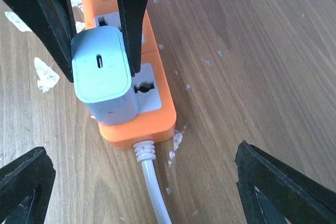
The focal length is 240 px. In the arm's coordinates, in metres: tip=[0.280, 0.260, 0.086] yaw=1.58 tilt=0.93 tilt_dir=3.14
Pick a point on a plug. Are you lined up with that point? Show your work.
Plug: pixel (102, 74)
Spot straight below the gripper: (144, 175)
Error right in the image ≈ -0.020 m
Error up in the image ≈ 0.040 m
Image right, in the arm's axes = (cos(yaw), sin(yaw)) = (cos(1.58), sin(1.58)) = (-0.009, 1.000)
Image up, in the arm's axes = (-sin(yaw), cos(yaw)) = (-1.000, -0.009)
Move = error right × image right + error up × image up = -0.020 × (-0.009, 1.000) + 0.040 × (-1.000, -0.009) = (-0.040, -0.020) m
New position = tip + move = (0.280, 0.260) + (-0.040, -0.020) = (0.240, 0.240) m
Distance to move = √((-0.040)² + (-0.020)²) = 0.045 m
Lined up (within 0.02 m)? 0.045 ≥ 0.02, so no
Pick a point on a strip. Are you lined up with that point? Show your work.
Strip: pixel (152, 110)
Spot straight below the gripper: (144, 175)
Error right in the image ≈ 0.005 m
Error up in the image ≈ 0.036 m
Image right, in the arm's axes = (cos(yaw), sin(yaw)) = (cos(1.58), sin(1.58)) = (-0.009, 1.000)
Image up, in the arm's axes = (-sin(yaw), cos(yaw)) = (-1.000, -0.009)
Move = error right × image right + error up × image up = 0.005 × (-0.009, 1.000) + 0.036 × (-1.000, -0.009) = (-0.036, 0.005) m
New position = tip + move = (0.280, 0.260) + (-0.036, 0.005) = (0.244, 0.265) m
Distance to move = √((-0.036)² + 0.005²) = 0.036 m
Lined up (within 0.02 m)? 0.036 ≥ 0.02, so no
